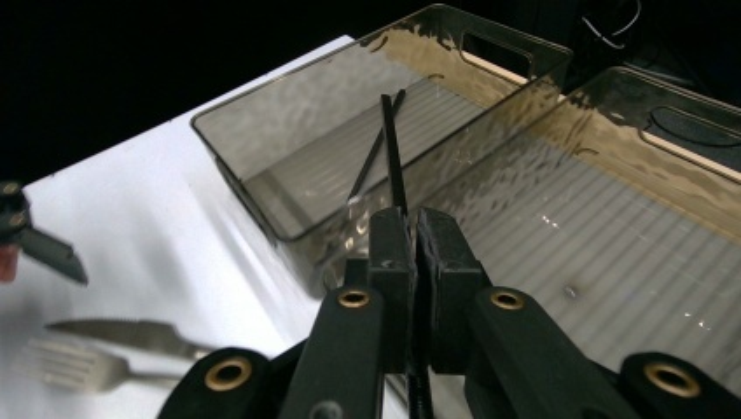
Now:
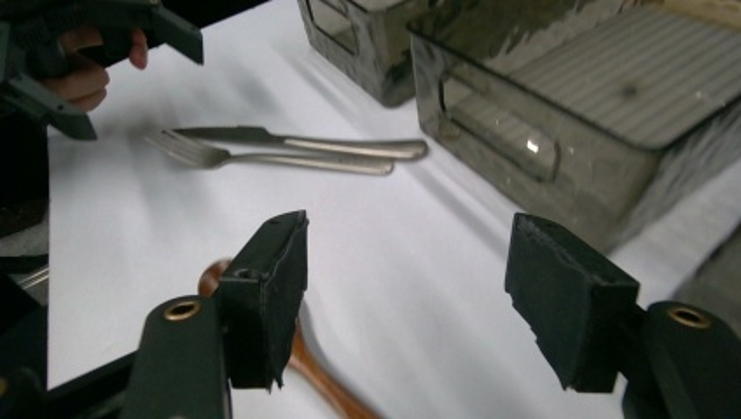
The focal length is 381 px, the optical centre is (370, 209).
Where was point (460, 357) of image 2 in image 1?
out of view
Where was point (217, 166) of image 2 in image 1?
[112, 387]
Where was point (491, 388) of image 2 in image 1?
out of view
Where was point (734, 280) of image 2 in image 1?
out of view
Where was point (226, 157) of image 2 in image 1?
[124, 374]
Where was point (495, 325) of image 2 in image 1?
out of view
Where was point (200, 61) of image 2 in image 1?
[79, 277]
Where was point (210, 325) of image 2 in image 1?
on the gripper
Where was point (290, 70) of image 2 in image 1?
[206, 227]
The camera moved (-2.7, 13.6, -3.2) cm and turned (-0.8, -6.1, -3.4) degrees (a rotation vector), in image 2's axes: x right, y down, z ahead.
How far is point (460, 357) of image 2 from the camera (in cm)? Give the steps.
Same point in image 1: out of view, so can't triangulate
Depth by eye ~ 17.2 cm
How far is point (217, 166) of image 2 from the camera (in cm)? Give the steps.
Same point in image 1: (112, 387)
Lens distortion: small
With the camera's turn undone = (112, 387) rotated by (0.8, 6.1, 3.4) degrees = (160, 356)
Shift in y = 356 - 166 = 190 px
Pixels from centre = 356 - 209 = 147 px
Depth = (focal length * move down - pixels from centre * move ahead) / shift = (381 * 13.6 - 147 * (-3.2)) / 190 = (5181.6 - (-470.4)) / 190 = 5652 / 190 = 29.7 cm
